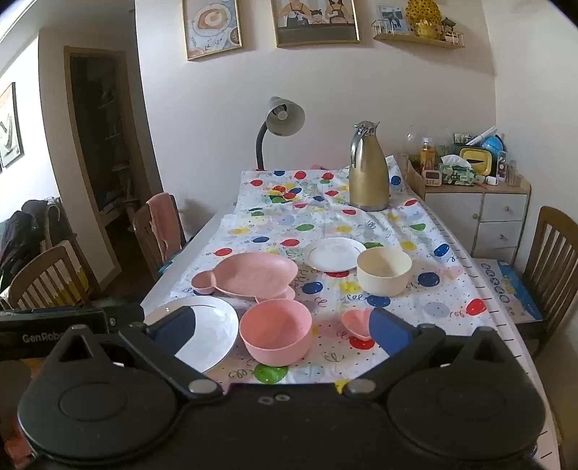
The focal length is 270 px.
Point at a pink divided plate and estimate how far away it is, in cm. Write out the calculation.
Pixel: (262, 276)
Edges: (209, 270), (292, 280)
Size in pixels = √((292 − 209)² + (280 − 270)²) = 84 px
Actual size ≈ 19.0 cm
Distance from the camera = focal length × actual size / size in pixels = 270 × 19.0 / 84 = 61.1 cm
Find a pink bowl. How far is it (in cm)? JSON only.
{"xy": [274, 328], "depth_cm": 44.3}
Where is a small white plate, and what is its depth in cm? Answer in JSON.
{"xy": [328, 255], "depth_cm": 64.0}
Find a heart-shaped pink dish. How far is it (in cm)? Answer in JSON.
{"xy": [356, 320], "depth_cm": 44.0}
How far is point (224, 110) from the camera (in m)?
1.158
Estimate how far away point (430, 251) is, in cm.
59.0
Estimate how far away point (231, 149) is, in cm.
125.0
